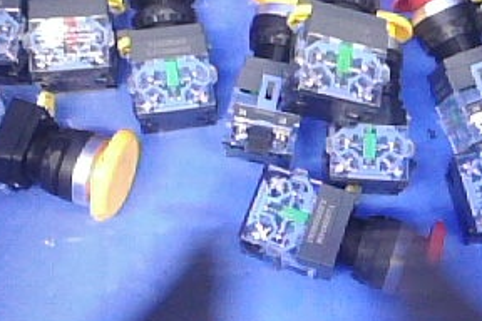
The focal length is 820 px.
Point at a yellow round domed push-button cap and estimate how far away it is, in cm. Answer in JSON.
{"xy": [116, 163], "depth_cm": 32.5}
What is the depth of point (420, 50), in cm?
37.7
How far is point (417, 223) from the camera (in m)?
0.356
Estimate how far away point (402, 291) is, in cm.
34.3
